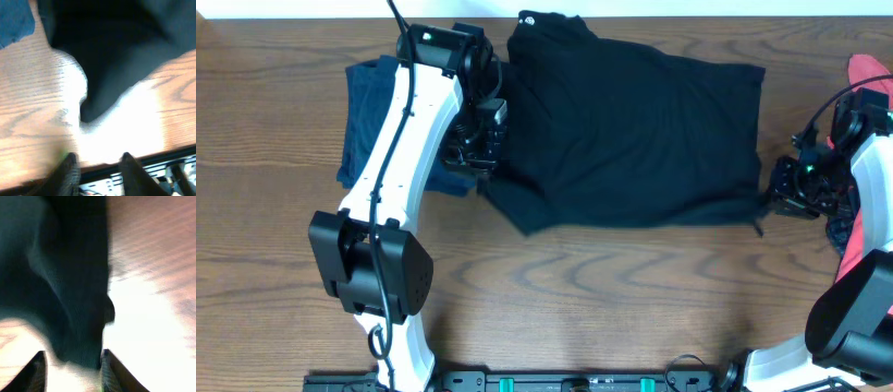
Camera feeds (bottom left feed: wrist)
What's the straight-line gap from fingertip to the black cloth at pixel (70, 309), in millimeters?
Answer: 99 mm
